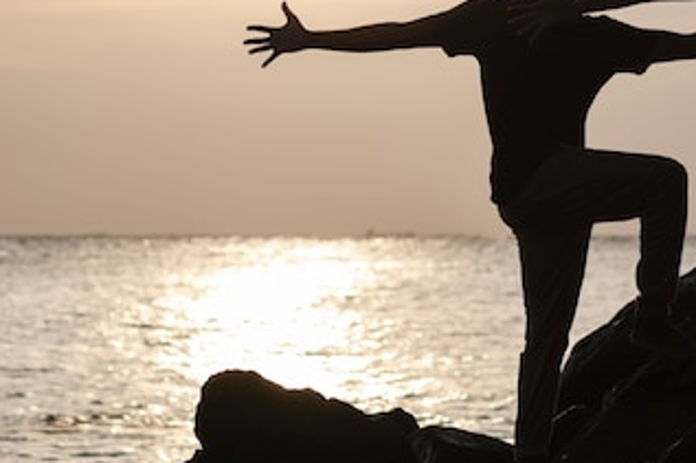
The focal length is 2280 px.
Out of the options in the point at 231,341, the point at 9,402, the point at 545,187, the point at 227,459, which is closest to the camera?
the point at 545,187

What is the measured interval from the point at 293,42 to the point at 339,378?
28137 millimetres

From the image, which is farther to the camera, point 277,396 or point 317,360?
point 317,360

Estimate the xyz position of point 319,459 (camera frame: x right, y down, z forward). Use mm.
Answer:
(-147, 1174, 11729)

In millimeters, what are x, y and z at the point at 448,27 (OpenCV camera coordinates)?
(439, -888, 9894)

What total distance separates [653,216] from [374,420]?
2.61 meters

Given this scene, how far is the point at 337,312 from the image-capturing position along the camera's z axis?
6948 cm

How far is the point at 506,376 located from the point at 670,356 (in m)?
26.1

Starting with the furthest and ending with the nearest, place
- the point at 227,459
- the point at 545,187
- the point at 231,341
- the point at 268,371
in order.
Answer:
the point at 231,341, the point at 268,371, the point at 227,459, the point at 545,187

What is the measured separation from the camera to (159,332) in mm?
55486

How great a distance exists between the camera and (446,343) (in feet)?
155

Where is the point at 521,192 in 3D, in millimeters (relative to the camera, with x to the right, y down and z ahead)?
(751, -171, 9857)

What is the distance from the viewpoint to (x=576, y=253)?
33.4ft

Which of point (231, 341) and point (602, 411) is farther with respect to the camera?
point (231, 341)

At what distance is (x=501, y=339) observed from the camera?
48440 millimetres

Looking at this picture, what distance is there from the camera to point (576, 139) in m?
9.88

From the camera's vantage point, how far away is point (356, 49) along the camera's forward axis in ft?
32.4

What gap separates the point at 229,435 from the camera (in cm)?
1192

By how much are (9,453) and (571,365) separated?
1313cm

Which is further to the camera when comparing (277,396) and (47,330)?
(47,330)

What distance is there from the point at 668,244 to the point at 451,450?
2373mm

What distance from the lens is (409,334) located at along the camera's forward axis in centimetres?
5213

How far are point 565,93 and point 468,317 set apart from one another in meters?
51.6
